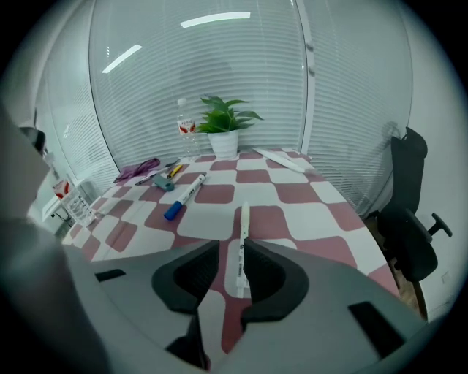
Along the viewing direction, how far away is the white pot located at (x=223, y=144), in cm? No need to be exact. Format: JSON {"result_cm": 34}
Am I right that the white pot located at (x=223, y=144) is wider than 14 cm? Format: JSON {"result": false}
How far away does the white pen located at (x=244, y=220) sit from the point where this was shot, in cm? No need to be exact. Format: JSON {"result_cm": 16}
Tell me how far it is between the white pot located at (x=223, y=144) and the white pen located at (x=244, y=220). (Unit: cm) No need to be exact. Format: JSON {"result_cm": 26}
